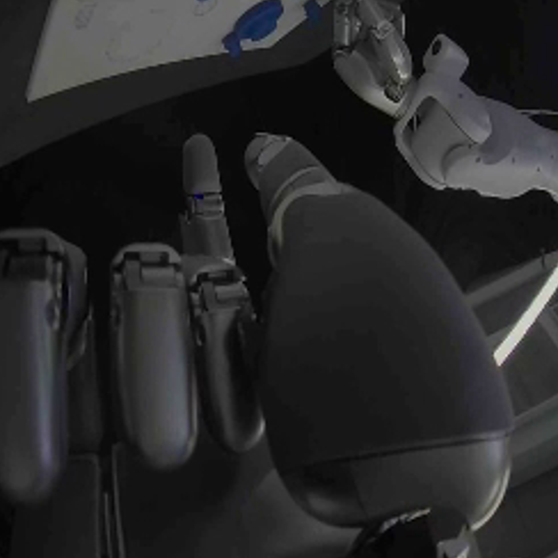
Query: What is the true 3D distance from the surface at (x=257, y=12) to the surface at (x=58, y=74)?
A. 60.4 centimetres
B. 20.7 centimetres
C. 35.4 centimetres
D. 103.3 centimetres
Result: B. 20.7 centimetres
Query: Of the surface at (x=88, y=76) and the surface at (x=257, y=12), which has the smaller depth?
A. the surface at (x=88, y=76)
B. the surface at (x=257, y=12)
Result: A. the surface at (x=88, y=76)
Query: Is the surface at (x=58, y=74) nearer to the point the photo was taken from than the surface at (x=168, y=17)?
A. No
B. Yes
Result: B. Yes
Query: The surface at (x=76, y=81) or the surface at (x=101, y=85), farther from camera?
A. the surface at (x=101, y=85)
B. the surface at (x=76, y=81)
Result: A. the surface at (x=101, y=85)
